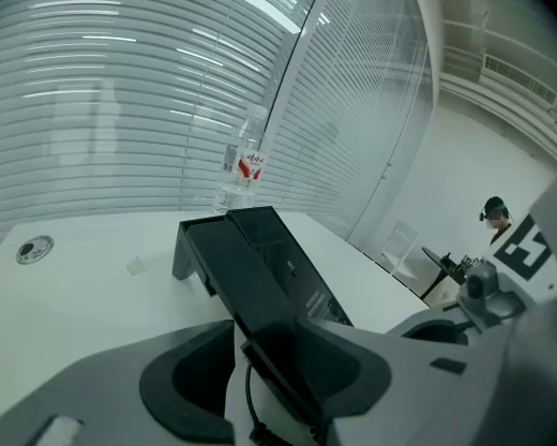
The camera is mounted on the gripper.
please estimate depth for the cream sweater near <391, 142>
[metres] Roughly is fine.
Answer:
no cream sweater visible
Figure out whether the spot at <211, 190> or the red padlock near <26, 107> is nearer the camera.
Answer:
no red padlock in view
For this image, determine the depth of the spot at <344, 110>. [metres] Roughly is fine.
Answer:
0.54m
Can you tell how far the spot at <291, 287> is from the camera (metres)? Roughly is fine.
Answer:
0.14m
